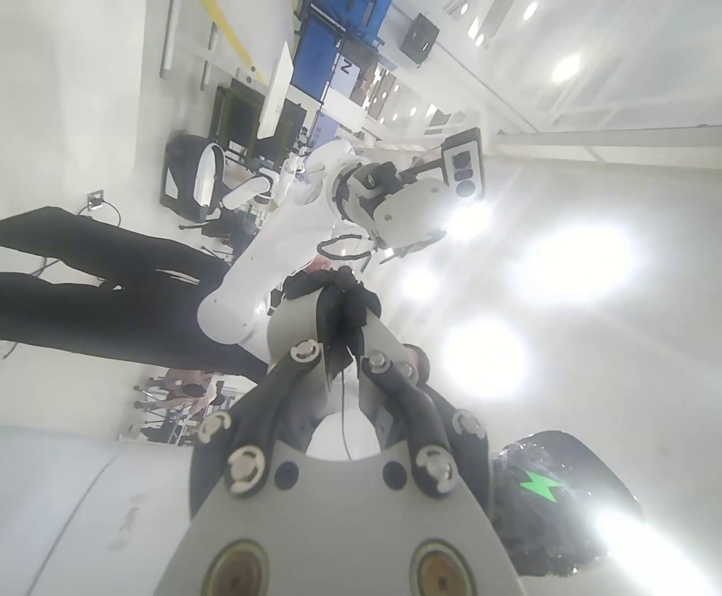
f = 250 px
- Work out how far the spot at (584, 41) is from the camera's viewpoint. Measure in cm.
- 418.7 centimetres
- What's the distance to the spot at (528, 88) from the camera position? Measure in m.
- 5.011 metres
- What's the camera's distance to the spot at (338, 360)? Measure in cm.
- 11.8 centimetres
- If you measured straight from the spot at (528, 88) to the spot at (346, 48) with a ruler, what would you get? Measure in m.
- 3.687 metres
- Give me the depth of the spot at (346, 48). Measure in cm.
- 466.9 centimetres
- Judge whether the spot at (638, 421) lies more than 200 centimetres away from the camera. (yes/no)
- yes
